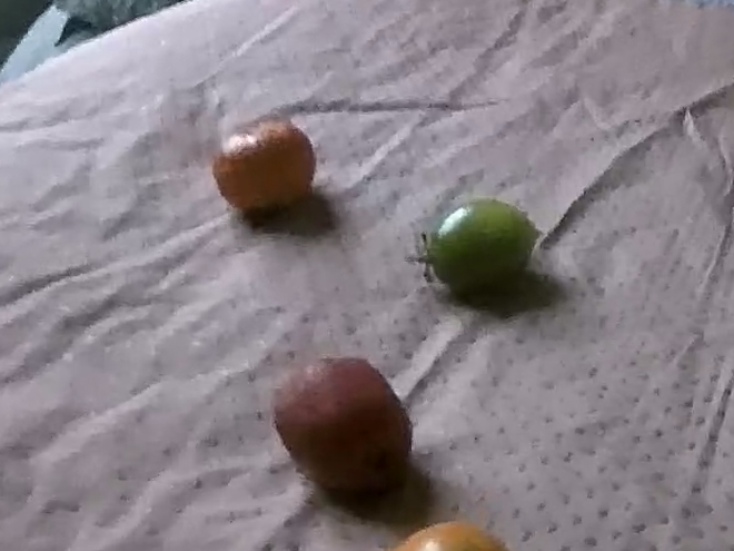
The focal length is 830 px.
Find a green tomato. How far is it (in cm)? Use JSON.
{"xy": [479, 244], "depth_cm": 26.9}
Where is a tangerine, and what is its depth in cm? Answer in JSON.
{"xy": [263, 166], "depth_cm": 29.8}
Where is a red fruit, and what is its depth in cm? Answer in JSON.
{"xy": [340, 424], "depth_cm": 20.6}
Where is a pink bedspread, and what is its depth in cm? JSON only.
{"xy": [21, 366], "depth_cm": 24.0}
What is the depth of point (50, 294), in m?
0.266
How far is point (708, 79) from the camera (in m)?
0.393
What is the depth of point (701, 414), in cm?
23.7
